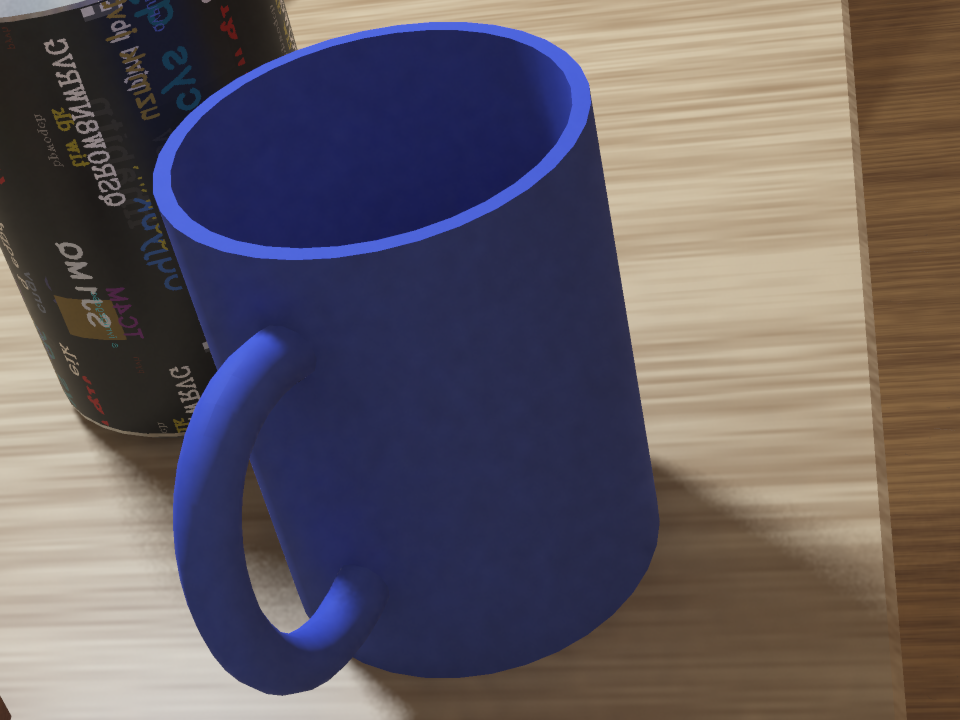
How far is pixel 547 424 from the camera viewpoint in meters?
0.269

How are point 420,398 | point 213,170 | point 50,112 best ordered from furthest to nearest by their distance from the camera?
point 50,112
point 213,170
point 420,398

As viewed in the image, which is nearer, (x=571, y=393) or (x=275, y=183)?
(x=571, y=393)

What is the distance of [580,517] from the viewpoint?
284 mm

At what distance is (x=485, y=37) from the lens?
0.289 m

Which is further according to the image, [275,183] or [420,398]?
[275,183]

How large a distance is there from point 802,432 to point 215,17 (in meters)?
0.141

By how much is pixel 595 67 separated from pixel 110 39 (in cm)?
19.1

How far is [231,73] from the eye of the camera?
12.66 inches

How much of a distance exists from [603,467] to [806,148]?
0.158 metres

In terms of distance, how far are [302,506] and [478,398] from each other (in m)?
0.042

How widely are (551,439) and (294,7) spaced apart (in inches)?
11.84

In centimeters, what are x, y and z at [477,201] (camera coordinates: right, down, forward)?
(0.0, -3.0, 31.4)

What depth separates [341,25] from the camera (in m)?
0.517

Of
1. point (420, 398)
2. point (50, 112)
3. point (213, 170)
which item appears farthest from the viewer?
point (50, 112)

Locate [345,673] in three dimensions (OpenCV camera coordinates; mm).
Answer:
(-25, 58, 302)

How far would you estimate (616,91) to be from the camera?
452 millimetres

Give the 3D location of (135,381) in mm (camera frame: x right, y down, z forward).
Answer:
(-74, 5, 352)

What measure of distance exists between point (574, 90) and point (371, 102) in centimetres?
5.1

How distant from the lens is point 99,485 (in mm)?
359

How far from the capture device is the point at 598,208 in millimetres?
266

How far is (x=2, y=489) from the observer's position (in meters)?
0.364
